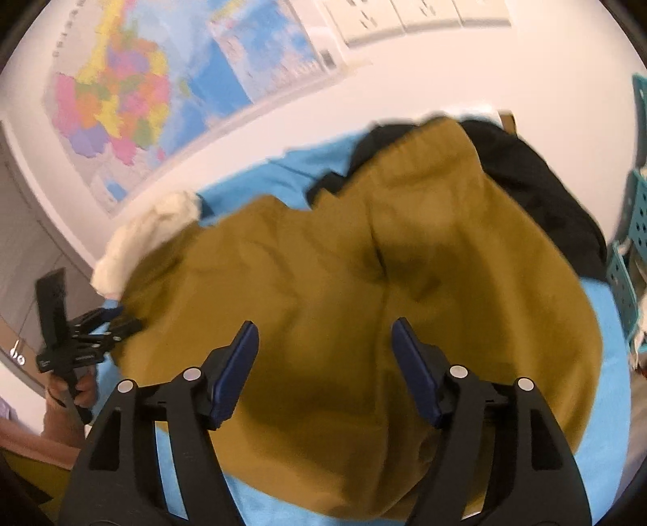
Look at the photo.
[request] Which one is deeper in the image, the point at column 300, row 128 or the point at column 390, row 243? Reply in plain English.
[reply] Of the point at column 390, row 243 and the point at column 300, row 128, the camera is farther from the point at column 300, row 128.
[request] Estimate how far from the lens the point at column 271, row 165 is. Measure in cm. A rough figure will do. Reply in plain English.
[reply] The point at column 271, row 165 is at a depth of 42 cm.
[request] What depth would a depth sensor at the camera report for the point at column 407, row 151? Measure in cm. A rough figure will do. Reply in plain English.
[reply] From the look of it, the point at column 407, row 151 is 19 cm from the camera.
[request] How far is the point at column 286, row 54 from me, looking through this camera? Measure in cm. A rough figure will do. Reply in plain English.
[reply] From where the picture was taken, the point at column 286, row 54 is about 27 cm away.
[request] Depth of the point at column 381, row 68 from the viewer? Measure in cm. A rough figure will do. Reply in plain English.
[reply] Seen from the camera, the point at column 381, row 68 lies at a depth of 29 cm.
